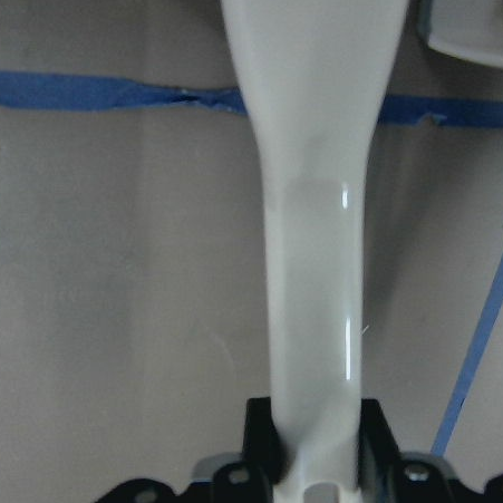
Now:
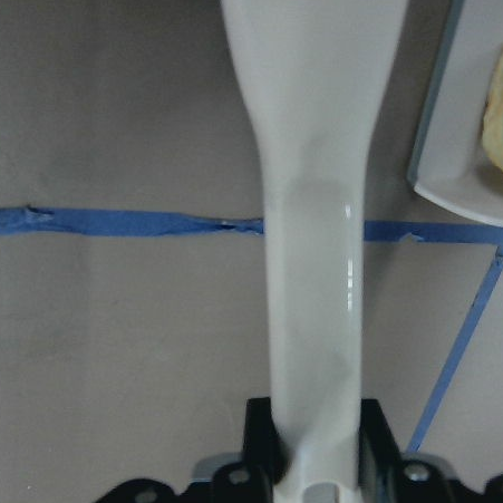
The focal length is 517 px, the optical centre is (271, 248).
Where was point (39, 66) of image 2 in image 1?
out of view
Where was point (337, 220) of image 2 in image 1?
moved
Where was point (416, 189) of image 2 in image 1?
[431, 44]
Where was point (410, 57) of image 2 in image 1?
out of view
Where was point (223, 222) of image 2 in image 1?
[183, 92]
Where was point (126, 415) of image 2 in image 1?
[98, 349]
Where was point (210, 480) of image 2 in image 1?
on the gripper
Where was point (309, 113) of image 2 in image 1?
moved
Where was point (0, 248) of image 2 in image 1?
out of view
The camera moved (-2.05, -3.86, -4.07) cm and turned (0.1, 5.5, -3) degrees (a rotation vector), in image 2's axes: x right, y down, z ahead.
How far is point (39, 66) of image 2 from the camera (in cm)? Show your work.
Same point in image 1: out of view, so can't triangulate
Depth by eye ≈ 14.8 cm
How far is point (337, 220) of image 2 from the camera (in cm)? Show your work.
Same point in image 1: it moved, so can't triangulate
Depth by eye ≈ 11.9 cm
